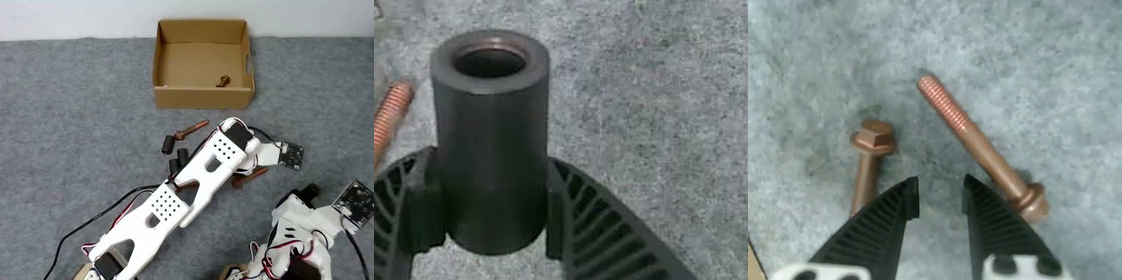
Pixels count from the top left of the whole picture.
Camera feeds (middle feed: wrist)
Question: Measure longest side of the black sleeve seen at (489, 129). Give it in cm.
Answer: 4.3 centimetres.

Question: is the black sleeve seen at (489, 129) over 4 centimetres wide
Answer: Nope.

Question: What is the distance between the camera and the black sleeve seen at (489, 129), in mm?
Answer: 110 millimetres.

